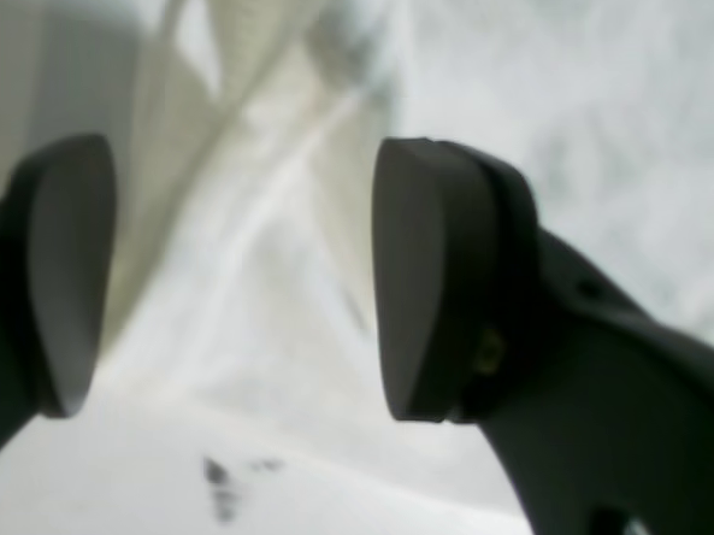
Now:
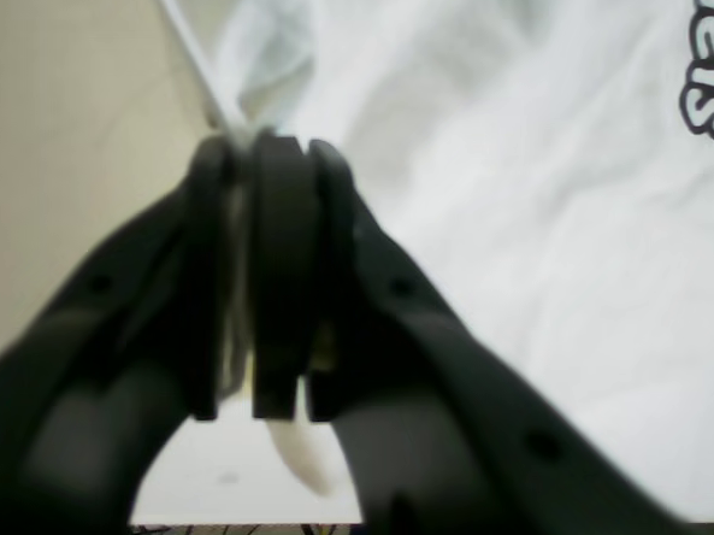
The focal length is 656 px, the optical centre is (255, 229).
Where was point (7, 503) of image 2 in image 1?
on the gripper
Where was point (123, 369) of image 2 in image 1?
on the gripper
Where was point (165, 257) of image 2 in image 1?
on the gripper
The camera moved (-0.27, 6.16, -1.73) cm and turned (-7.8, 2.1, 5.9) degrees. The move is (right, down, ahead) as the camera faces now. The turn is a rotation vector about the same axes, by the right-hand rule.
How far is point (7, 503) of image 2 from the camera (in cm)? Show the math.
Match in image 1: it moves with the camera, so can't triangulate
Depth: about 5.7 cm
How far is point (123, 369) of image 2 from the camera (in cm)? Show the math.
Match in image 1: it moves with the camera, so can't triangulate
Depth: about 7.8 cm
